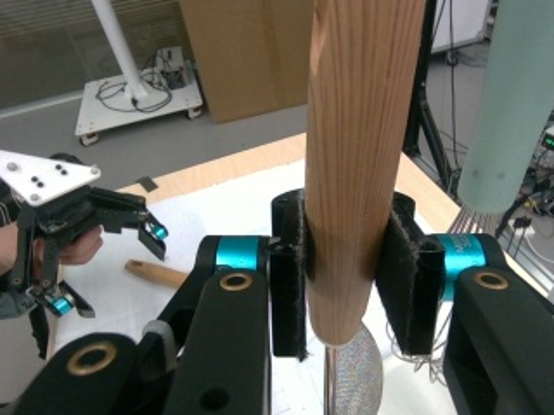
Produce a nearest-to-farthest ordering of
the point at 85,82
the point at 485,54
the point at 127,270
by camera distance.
the point at 127,270, the point at 485,54, the point at 85,82

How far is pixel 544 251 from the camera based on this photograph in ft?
3.961

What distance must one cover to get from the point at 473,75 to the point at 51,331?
7.754ft

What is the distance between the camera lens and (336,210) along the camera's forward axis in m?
0.084

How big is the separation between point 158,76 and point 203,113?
0.421 meters

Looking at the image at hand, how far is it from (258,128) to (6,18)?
153.4 cm

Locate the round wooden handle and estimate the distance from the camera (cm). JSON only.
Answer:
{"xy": [354, 156], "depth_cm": 7.6}

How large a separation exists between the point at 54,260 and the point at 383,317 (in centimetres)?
34.4

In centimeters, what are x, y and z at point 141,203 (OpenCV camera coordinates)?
(-14.8, -0.5, 42.2)

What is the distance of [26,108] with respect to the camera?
8.093 ft

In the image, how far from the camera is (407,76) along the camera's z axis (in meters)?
0.069

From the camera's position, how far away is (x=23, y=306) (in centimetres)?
46.8

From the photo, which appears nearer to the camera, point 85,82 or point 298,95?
point 298,95

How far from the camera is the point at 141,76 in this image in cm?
240.1

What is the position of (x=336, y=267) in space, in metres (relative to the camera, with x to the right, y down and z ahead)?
(0.015, 0.015, 0.093)

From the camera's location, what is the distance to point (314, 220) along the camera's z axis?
0.295ft

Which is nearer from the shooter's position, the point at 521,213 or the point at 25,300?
the point at 25,300

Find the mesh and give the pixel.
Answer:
(355,381)

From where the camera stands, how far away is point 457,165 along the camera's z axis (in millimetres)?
1572
